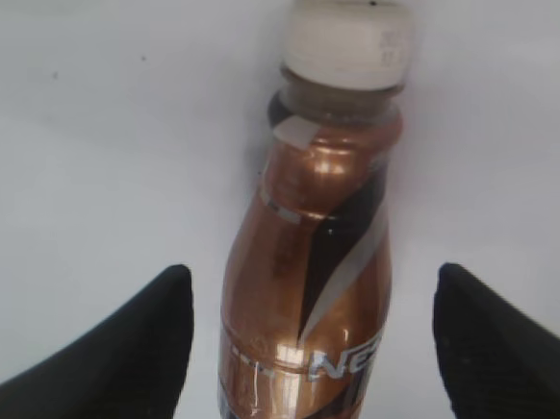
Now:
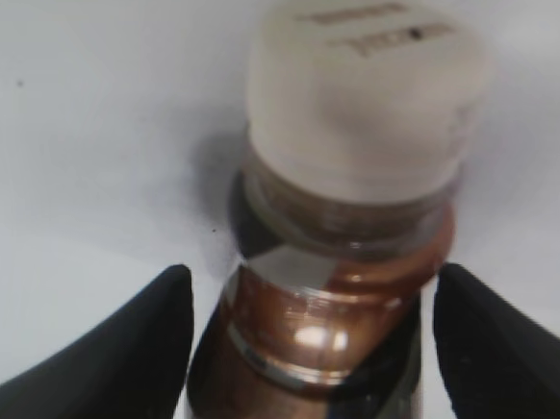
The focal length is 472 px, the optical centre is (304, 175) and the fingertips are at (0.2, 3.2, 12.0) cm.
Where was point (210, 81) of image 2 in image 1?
[264, 47]
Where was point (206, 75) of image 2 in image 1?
[261, 43]
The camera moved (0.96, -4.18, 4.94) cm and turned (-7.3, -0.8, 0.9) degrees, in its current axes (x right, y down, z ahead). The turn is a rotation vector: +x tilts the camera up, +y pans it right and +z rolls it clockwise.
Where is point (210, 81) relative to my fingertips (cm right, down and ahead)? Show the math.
Match in image 1: (264, 47)
Lens distortion: small
With the camera's turn undone = (264, 47) rotated by (7.3, 0.8, -0.9) degrees = (266, -19)
Disparity in y = -19 − 81 = -100 px
Pixels from centre = -19 − 175 = -194 px
Depth = (focal length × move down − pixels from centre × move ahead) / disparity = (472 × (-4.18) − (-194) × 4.94) / (-100) = (-1972.96 − (-958.36)) / (-100) = -1014.6 / (-100) = 10.1 cm
Right of the camera = (x − centre x) × depth / focal length = (210 − 304) × 10.1 / 472 = -2.0 cm
Down from the camera = (y − centre y) × depth / focal length = (81 − 175) × 10.1 / 472 = -2.0 cm
Offset = (right, down, depth) − fingertips = (-2.0, -2.0, 10.1) − (0.2, 3.2, 12.0) = (-2.2, -5.2, -1.9) cm
Would the fingertips close on that exact spot? no
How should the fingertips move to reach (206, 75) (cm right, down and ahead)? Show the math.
Match in image 1: (261, 43)
Lens distortion: small
With the camera's turn undone = (261, 43) rotated by (7.3, 0.8, -0.9) degrees = (263, -24)
Disparity in y = -24 − 75 = -99 px
Pixels from centre = -24 − 175 = -199 px
Depth = (focal length × move down − pixels from centre × move ahead) / disparity = (472 × (-4.18) − (-199) × 4.94) / (-99) = (-1972.96 − (-983.06)) / (-99) = -989.9 / (-99) = 10.0 cm
Right of the camera = (x − centre x) × depth / focal length = (206 − 304) × 10.0 / 472 = -2.1 cm
Down from the camera = (y − centre y) × depth / focal length = (75 − 175) × 10.0 / 472 = -2.1 cm
Offset = (right, down, depth) − fingertips = (-2.1, -2.1, 10.0) − (0.2, 3.2, 12.0) = (-2.3, -5.3, -2.0) cm
Would the fingertips close on that exact spot? no
